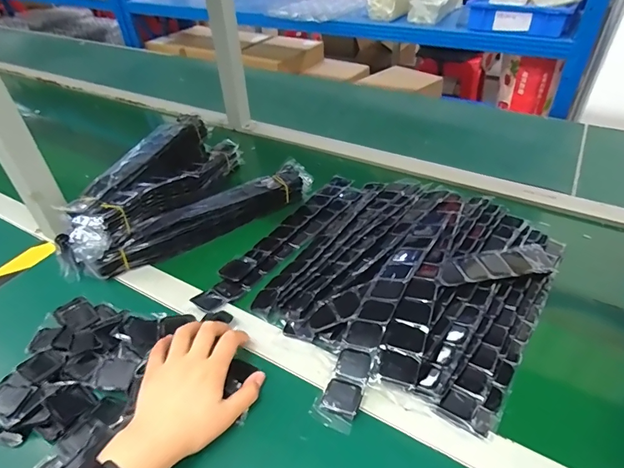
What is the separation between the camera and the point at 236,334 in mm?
429

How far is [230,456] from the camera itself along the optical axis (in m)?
0.370

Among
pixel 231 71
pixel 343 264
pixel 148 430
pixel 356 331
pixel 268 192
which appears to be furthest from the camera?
pixel 231 71

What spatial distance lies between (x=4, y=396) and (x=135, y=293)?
0.198 m

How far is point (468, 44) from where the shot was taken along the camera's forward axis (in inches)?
51.21

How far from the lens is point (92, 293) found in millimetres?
566

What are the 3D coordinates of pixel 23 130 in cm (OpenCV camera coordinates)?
(-37.5, -13.5, 52.1)

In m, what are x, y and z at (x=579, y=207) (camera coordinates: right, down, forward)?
(0.419, -0.042, 0.630)

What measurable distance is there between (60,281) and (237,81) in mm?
528

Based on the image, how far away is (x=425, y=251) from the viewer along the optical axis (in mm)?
516

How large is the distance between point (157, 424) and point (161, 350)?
3.43 inches

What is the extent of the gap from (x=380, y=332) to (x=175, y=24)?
240.8 centimetres

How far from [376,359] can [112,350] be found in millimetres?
290

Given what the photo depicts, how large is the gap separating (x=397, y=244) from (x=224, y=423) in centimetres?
31.2

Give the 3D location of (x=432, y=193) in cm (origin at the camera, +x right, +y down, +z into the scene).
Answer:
(19.3, -6.5, 64.6)

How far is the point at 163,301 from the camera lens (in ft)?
1.879

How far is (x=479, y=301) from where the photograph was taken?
1.562 feet

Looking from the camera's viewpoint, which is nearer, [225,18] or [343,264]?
[343,264]

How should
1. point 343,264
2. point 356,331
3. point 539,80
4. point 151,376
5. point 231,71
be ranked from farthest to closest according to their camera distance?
point 539,80
point 231,71
point 343,264
point 356,331
point 151,376

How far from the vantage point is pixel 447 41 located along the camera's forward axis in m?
1.344

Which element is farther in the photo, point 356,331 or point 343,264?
point 343,264

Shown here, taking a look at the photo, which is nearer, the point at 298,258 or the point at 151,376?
the point at 151,376

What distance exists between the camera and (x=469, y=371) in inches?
16.39
